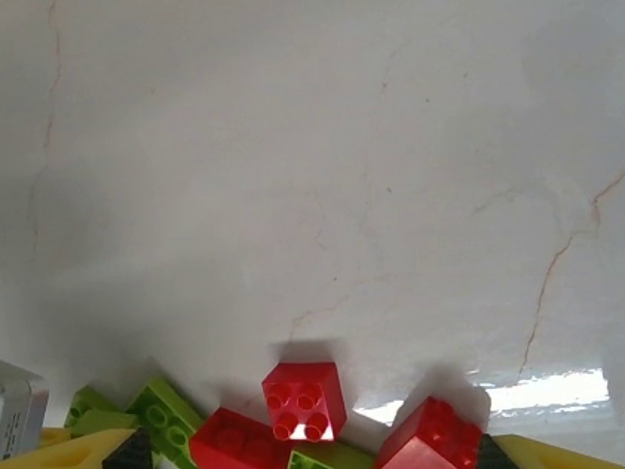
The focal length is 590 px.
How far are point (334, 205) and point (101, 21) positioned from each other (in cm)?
14.2

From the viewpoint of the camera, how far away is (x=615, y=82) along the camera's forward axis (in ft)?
0.675

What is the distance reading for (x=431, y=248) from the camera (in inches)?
9.72

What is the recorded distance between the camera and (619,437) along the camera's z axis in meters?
0.239

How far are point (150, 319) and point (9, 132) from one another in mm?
128

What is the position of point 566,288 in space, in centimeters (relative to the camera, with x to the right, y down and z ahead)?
(10.1, 2.2, 23.1)

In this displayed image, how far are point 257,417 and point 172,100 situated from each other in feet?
0.549

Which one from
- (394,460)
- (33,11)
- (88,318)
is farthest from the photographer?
(88,318)

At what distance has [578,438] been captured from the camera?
0.245 meters

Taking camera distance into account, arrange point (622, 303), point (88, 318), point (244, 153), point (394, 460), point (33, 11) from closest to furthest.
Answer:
point (622, 303), point (394, 460), point (244, 153), point (33, 11), point (88, 318)

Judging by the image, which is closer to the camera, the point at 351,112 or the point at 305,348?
the point at 351,112

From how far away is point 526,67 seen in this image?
21.5 cm

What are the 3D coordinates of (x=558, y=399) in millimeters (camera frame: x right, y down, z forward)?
(104, 70, 244)

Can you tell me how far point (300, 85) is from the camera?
9.79 inches

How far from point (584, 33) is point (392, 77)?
0.229 ft

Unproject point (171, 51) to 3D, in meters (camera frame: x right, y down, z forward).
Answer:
(-0.064, -0.084, 0.267)

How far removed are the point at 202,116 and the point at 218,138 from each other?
13 millimetres

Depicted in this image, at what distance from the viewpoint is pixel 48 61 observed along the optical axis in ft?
0.964

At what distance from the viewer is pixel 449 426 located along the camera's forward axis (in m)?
0.249

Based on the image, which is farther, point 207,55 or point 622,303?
point 207,55

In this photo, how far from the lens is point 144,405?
32.3 centimetres

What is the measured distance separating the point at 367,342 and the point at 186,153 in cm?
12.3

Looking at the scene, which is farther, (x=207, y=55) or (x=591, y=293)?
(x=207, y=55)
